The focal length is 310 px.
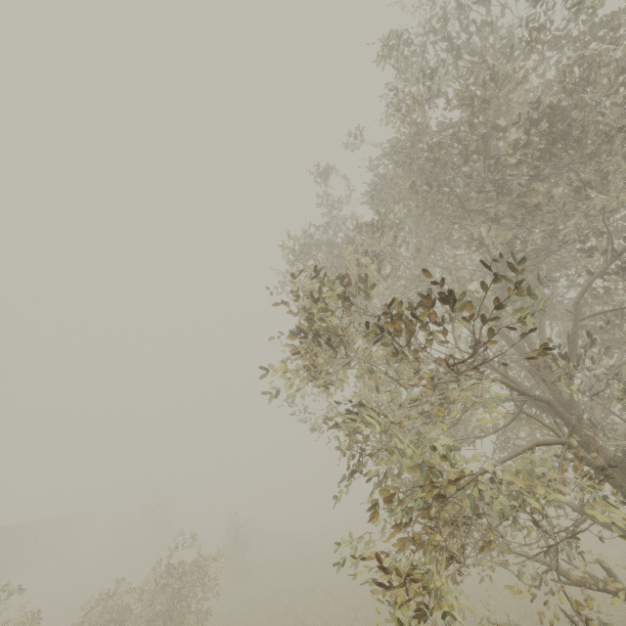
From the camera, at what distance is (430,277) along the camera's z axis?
3045 mm

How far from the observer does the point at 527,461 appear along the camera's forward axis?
9.01 metres

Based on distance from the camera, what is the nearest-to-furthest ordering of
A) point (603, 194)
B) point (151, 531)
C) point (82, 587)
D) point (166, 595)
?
1. point (603, 194)
2. point (166, 595)
3. point (82, 587)
4. point (151, 531)

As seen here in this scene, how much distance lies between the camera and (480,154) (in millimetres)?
5152

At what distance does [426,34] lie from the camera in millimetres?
6090

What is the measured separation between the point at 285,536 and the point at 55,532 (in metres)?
25.4

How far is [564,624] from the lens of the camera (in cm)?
1147

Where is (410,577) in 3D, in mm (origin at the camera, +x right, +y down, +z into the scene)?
(1116, 3035, 3590)

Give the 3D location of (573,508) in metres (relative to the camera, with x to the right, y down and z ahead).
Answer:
(5.26, 3.94, 6.32)

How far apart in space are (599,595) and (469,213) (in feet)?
57.3

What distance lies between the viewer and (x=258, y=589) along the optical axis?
20219mm

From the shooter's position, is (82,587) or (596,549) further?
(82,587)

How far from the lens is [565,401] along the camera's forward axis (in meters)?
6.48

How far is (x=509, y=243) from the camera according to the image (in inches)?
246

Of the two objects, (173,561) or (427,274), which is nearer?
(427,274)

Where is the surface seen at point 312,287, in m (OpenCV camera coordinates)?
(-0.01, -0.34, 4.07)

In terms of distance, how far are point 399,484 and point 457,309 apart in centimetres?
316

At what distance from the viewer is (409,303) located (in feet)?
10.3

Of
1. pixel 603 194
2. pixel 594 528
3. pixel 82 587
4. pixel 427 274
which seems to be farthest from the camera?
pixel 82 587

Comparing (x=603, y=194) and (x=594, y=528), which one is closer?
(x=603, y=194)
